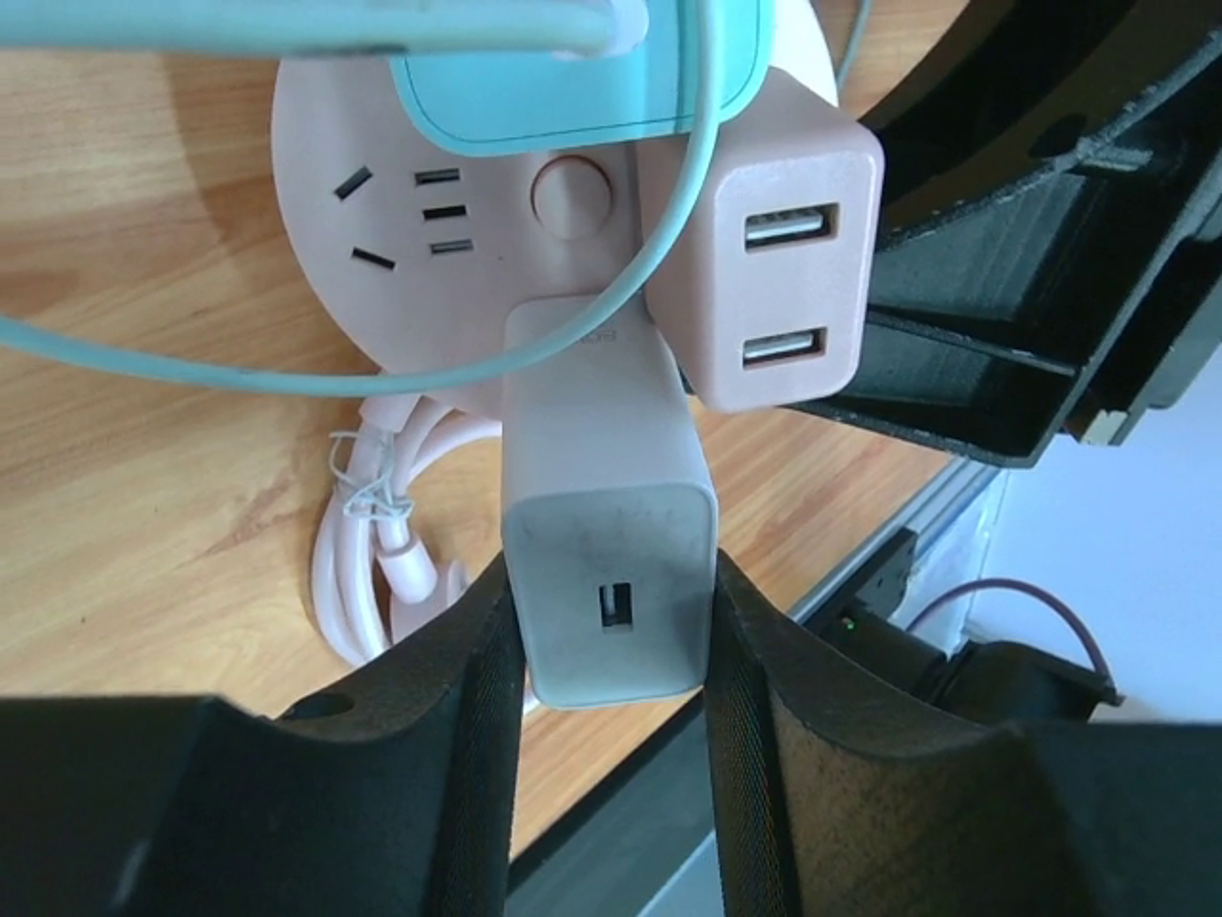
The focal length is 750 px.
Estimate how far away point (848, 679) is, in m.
0.084
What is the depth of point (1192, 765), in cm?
3.2
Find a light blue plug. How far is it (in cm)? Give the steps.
Location: (478, 104)
Opposite edges: (416, 122), (771, 42)
Size in pixels = √((771 − 416)² + (122 − 42)²) = 364 px
Physical size ≈ 4.8 cm
Distance = focal length × physical size / size in pixels = 750 × 4.8 / 364 = 9.9 cm
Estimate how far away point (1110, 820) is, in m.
0.031
